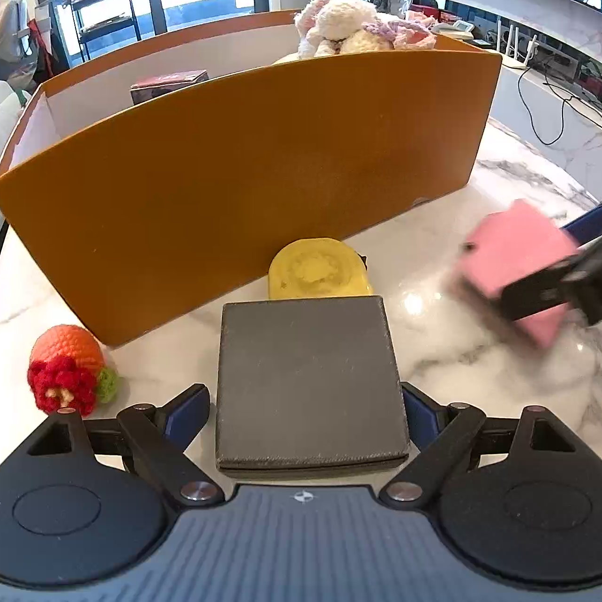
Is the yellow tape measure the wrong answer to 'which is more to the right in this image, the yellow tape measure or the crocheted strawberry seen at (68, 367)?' No.
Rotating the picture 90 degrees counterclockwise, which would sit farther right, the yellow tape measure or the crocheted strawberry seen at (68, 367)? The crocheted strawberry.
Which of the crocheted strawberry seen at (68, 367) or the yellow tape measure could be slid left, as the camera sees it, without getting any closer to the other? The crocheted strawberry.
